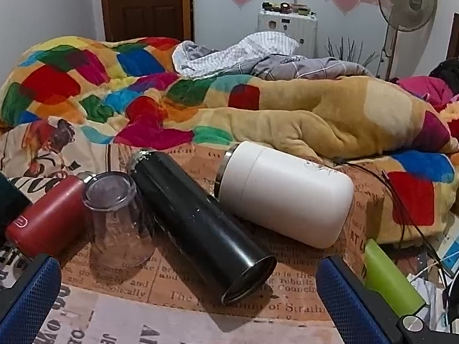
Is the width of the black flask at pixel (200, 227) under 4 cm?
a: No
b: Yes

a

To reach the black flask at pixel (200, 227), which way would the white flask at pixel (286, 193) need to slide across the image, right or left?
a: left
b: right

a

